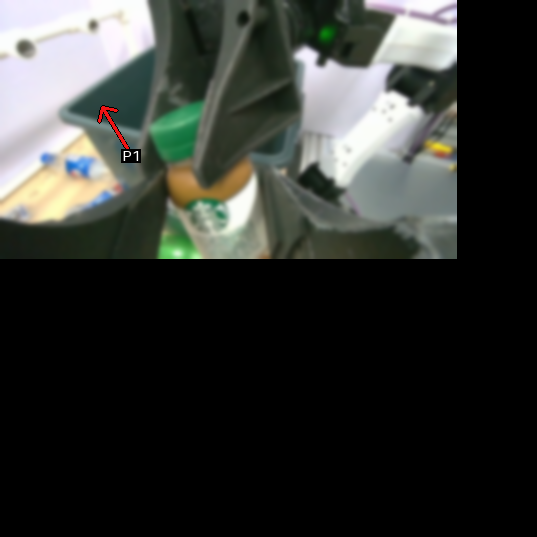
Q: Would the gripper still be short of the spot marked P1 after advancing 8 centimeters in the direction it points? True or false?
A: true
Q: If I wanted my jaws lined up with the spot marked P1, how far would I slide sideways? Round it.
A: Compared with the fingertips, the spot marked P1 sits off to the side by 20 centimeters to the left.
